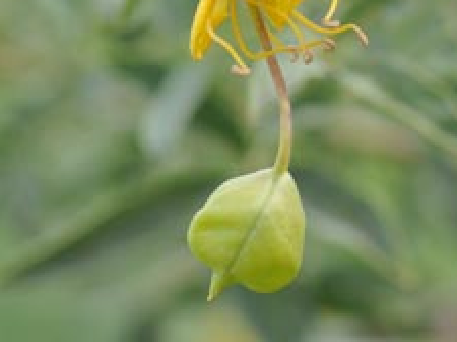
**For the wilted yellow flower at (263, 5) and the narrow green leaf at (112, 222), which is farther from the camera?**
the narrow green leaf

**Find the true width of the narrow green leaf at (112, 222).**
0.7 cm

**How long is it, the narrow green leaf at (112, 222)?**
3.3 cm

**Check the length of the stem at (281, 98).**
1.6 cm

